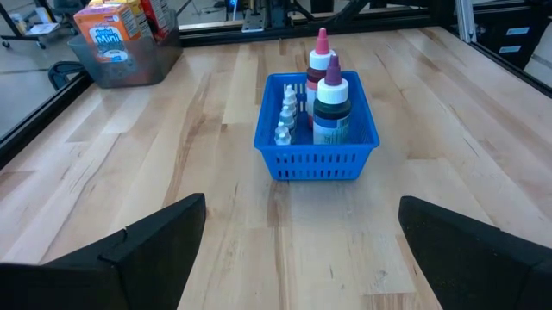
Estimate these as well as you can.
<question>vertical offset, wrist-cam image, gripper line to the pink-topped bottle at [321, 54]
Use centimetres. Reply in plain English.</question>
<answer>Should be 5.7 cm up.</answer>
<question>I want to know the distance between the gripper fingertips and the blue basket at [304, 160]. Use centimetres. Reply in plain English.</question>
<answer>It's 15.8 cm.</answer>
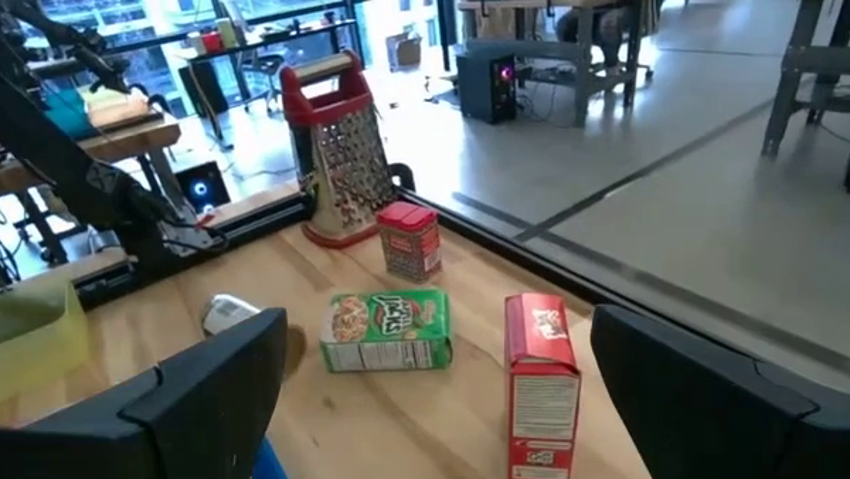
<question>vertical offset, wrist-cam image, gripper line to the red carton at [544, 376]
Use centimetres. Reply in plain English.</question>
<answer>Should be 10.9 cm down.</answer>
